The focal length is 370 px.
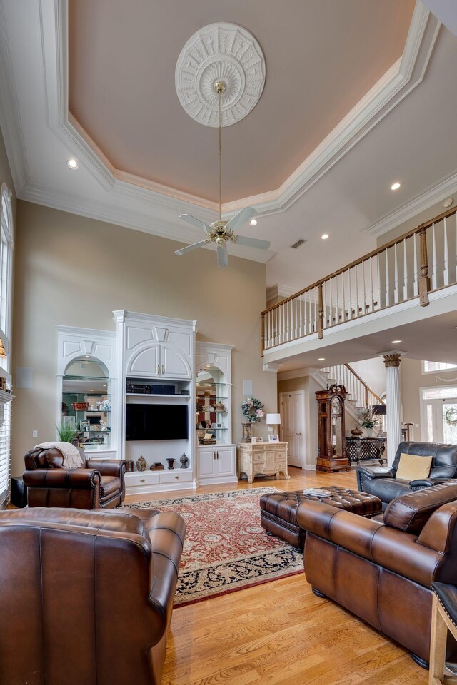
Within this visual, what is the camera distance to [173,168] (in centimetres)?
624

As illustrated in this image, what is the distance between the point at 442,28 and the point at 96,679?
18.9ft

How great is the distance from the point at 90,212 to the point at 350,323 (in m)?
5.15

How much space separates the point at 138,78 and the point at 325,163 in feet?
9.67

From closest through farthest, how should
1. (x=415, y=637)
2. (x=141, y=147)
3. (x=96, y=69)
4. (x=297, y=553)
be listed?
1. (x=415, y=637)
2. (x=297, y=553)
3. (x=96, y=69)
4. (x=141, y=147)

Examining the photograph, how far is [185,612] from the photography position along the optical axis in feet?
8.43

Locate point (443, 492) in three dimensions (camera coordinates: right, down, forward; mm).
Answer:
(1319, 924, 2258)

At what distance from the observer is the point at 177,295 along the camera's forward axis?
7.61 metres

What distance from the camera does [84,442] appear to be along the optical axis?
617cm

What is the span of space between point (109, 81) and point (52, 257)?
9.99 ft

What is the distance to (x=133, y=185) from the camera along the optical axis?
6484mm

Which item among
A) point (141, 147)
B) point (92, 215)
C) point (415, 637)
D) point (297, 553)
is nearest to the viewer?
point (415, 637)

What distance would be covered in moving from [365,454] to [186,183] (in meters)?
8.53

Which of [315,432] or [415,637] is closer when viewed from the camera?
[415,637]

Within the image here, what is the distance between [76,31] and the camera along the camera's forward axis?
13.1 feet

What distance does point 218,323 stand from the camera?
26.3ft

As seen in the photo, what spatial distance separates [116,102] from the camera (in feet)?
16.0

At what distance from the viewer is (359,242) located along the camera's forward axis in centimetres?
848

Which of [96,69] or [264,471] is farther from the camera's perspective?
[264,471]

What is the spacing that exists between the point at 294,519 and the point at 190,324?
4.38m

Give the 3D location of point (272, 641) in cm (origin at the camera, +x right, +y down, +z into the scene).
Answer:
(27, 184, 225)

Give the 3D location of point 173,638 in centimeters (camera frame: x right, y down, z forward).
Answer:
(-34, 185, 229)

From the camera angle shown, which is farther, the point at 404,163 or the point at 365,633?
the point at 404,163
